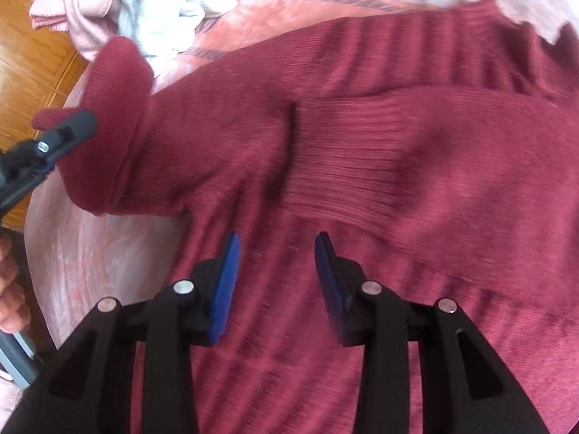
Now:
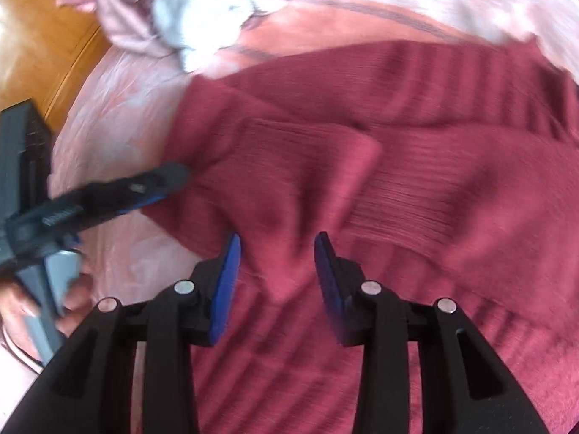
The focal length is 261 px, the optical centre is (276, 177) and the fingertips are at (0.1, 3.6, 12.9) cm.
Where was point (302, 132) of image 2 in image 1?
[240, 118]
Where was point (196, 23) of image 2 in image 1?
[152, 31]
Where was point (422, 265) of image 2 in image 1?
[369, 242]
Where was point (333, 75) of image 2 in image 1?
[271, 60]
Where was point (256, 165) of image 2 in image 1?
[195, 156]
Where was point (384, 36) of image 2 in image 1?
[326, 17]
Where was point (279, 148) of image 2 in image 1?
[219, 137]
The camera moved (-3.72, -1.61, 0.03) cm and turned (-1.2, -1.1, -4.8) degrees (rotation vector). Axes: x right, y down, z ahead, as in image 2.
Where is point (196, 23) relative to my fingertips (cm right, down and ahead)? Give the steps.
Match in image 1: (152, 31)
Lens distortion: too large to triangulate
Depth by eye ≈ 25.0 cm
Right of the camera ≈ -9.2 cm
Down from the camera ≈ -17.7 cm
From the fingertips = (right, down, depth) - fingertips = (-9.2, -17.7, 25.0) - (0.1, 3.6, 12.9) = (-9.3, -21.3, 12.1) cm
Between the fingers? no
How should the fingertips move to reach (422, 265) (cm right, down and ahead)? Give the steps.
Match in image 1: (369, 242)
Lens distortion: too large to triangulate
Depth by eye ≈ 13.1 cm
Right of the camera ≈ 8.7 cm
Down from the camera ≈ 5.2 cm
From the fingertips = (right, down, depth) - fingertips = (8.7, 5.2, 13.1) - (0.1, 3.6, 12.9) = (8.6, 1.6, 0.2) cm
Between the fingers? no
